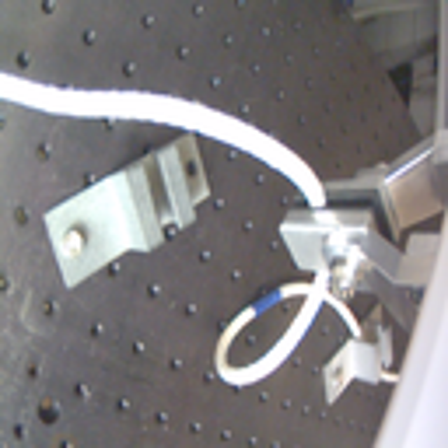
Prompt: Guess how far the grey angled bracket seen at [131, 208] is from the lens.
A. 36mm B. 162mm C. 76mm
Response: B. 162mm

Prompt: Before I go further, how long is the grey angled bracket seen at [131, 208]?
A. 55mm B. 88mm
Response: B. 88mm

